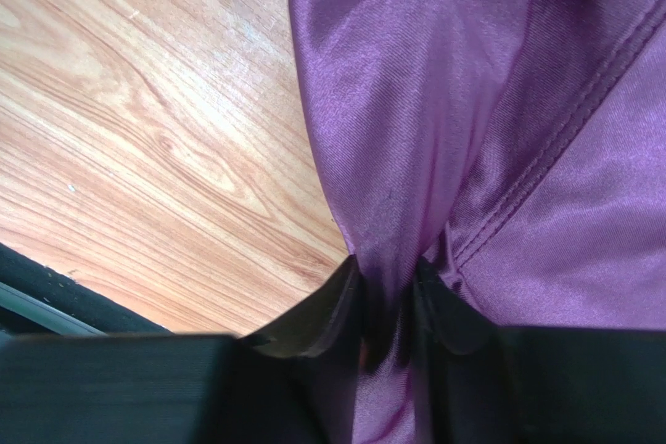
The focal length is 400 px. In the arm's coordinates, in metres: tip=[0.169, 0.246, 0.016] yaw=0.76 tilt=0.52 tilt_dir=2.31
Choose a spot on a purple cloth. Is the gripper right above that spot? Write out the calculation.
Purple cloth: pixel (547, 134)
Spot straight below the gripper: (383, 266)
Offset right in the picture ≈ 0.057 m
Offset up in the picture ≈ 0.048 m
Picture right, in the arm's axes = (cos(yaw), sin(yaw)) = (cos(0.76), sin(0.76)) = (0.725, 0.689)
Picture up, in the arm's axes = (-sin(yaw), cos(yaw)) = (-0.689, 0.725)
Move = offset right · picture right + offset up · picture up = 0.057 · (0.725, 0.689) + 0.048 · (-0.689, 0.725) = (0.008, 0.074) m
Target = tip + move = (0.169, 0.246) + (0.008, 0.074) = (0.177, 0.320) m
Distance to move = √(0.008² + 0.074²) = 0.074 m
Lined up (within 0.02 m)? 0.074 ≥ 0.02, so no
